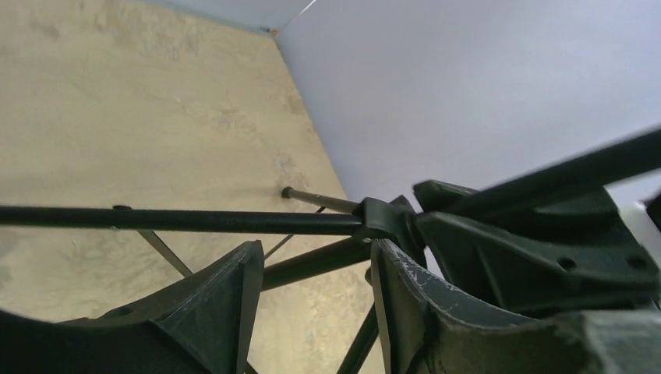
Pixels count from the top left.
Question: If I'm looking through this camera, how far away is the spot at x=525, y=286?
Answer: 193 mm

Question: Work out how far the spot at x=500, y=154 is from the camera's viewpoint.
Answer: 553 mm

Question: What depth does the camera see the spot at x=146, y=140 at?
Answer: 368 mm

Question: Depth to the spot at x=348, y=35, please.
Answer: 649 mm

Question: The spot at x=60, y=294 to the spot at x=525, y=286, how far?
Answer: 335 mm

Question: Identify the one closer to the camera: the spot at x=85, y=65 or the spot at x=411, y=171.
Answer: the spot at x=85, y=65

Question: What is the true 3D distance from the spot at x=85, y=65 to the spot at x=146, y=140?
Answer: 94 mm

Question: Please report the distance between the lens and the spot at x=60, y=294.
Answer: 261 mm

